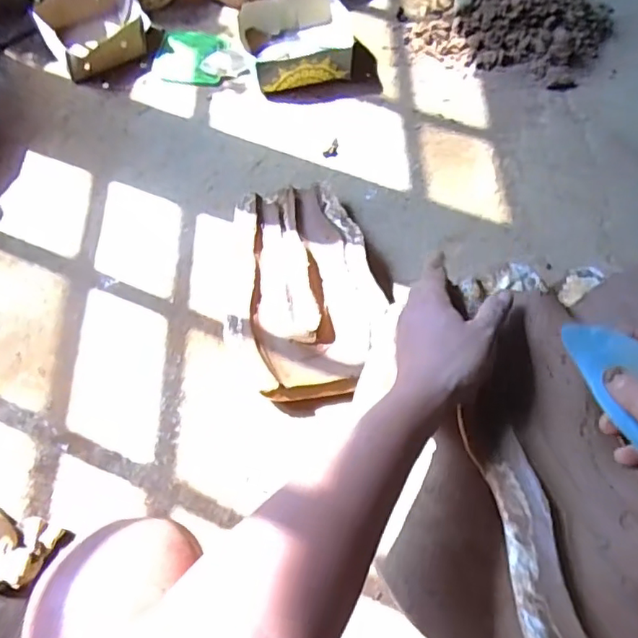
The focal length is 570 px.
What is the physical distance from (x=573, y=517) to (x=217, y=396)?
49.2 cm

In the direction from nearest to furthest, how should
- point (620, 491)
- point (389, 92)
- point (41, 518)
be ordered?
point (620, 491) < point (41, 518) < point (389, 92)

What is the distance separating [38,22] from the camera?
1055mm

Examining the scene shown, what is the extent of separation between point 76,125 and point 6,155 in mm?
131

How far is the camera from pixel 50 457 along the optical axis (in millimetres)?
785

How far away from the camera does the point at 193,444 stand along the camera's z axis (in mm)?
789

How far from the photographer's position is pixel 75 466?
0.784 meters

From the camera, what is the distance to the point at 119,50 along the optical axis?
1067 mm

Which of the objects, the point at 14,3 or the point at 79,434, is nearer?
the point at 79,434

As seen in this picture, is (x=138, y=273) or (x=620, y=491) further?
(x=138, y=273)

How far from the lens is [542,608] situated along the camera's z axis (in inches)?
16.00

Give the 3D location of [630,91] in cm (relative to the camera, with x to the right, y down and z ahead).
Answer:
(57.9, -42.3, 106.1)

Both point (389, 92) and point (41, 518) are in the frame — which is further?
point (389, 92)

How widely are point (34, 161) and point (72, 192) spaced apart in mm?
97

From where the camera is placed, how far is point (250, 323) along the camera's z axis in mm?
809

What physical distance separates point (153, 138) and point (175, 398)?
493mm

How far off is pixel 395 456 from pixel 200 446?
0.470 metres

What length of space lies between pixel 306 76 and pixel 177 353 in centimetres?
55.4

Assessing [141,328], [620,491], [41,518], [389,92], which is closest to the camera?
[620,491]

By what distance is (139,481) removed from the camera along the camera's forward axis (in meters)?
0.775

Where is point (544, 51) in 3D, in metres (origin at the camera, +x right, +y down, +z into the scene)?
(0.425, -0.504, 1.075)

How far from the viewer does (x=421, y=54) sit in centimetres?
110.1

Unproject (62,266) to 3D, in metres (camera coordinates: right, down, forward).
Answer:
(-0.408, -0.083, 0.909)
